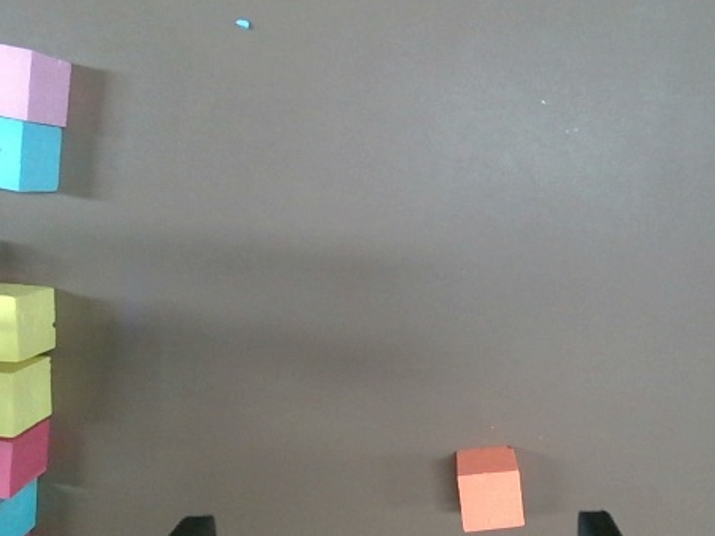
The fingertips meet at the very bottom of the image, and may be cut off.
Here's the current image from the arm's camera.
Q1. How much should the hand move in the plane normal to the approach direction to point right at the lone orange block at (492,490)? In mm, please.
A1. right by 65 millimetres / down by 174 millimetres

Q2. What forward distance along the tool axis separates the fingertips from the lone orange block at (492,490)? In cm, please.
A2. 40.6 centimetres

